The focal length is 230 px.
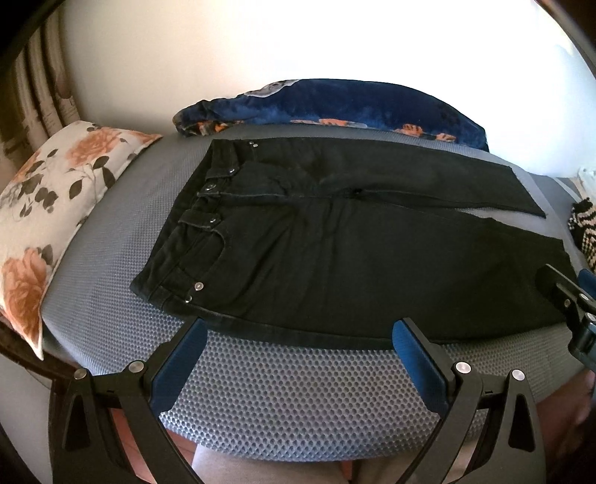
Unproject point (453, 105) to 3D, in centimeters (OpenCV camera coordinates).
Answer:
(41.2, -38.9, 41.4)

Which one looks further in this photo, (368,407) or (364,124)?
(364,124)

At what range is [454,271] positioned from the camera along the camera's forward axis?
0.230m

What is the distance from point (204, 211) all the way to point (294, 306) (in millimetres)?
184

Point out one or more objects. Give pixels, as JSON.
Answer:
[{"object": "floral pillow", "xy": [55, 208]}, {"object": "grey mesh mattress", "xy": [298, 390]}]

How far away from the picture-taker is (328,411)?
0.509 feet

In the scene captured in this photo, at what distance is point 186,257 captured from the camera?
25.1 centimetres

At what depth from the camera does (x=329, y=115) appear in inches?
17.15

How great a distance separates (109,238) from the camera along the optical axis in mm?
299

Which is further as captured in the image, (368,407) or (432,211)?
(432,211)

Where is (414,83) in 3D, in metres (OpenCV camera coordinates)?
(0.288, -0.417, 0.405)

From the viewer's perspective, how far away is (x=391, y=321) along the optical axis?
7.96 inches

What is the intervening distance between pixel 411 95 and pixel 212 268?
536 millimetres

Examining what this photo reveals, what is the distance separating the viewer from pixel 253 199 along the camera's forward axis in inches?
12.23

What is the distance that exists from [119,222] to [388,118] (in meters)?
0.585

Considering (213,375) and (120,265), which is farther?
(120,265)

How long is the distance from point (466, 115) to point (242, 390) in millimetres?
756

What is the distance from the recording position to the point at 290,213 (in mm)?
294
